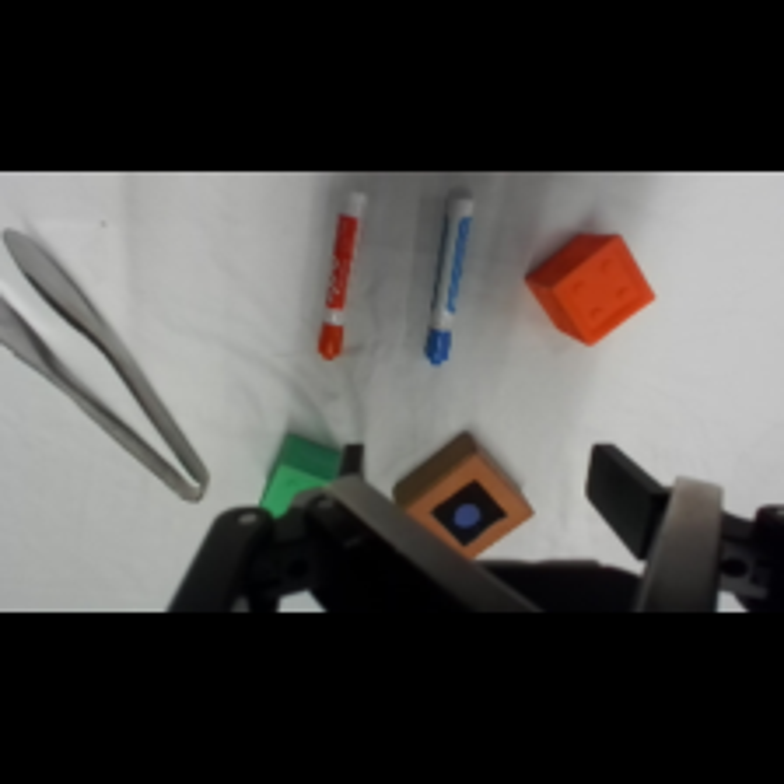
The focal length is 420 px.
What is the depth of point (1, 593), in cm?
40.4
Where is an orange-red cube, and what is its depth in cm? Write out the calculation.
Location: (593, 285)
Edge pixels: (560, 245), (619, 324)
Size in the image = √((619 − 560)² + (324 − 245)²) = 99 px
Physical size ≈ 7.5 cm
Distance from the camera = focal length × physical size / size in the image = 420 × 7.5 / 99 = 31.8 cm
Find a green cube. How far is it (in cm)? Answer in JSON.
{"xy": [302, 470], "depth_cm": 33.0}
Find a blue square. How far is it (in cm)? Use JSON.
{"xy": [463, 502], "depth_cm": 36.7}
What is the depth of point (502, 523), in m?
0.376
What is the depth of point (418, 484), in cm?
37.5
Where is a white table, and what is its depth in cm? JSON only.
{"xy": [211, 246], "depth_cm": 31.1}
